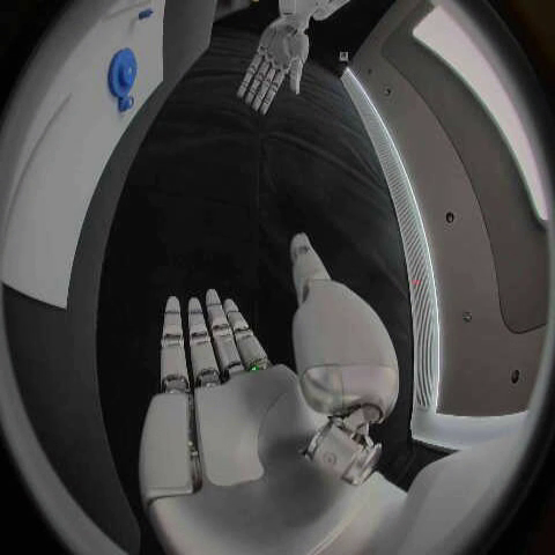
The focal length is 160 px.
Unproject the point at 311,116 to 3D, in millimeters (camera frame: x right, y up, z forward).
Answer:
(360, 1191, 1132)

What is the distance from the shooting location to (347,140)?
1.252 metres

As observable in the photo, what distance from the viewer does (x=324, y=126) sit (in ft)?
3.797

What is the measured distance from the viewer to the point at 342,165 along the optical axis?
1.098 meters

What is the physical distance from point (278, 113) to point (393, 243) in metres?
1.285

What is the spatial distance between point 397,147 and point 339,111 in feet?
2.517

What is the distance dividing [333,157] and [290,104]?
57.0cm

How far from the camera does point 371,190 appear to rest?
118.6cm

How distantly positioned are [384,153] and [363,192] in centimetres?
85.9

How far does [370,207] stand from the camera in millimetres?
1110

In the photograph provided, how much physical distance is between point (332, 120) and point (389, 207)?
0.924 meters

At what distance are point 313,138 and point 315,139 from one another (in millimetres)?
12

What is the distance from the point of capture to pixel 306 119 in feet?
3.570

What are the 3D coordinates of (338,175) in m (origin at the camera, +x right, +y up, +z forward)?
(0.502, 0.624, 1.043)

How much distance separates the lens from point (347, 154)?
117.7 cm

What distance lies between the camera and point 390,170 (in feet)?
4.271

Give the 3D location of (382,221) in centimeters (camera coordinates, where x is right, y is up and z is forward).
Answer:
(95.0, 38.5, 113.2)

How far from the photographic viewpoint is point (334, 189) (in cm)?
98.6
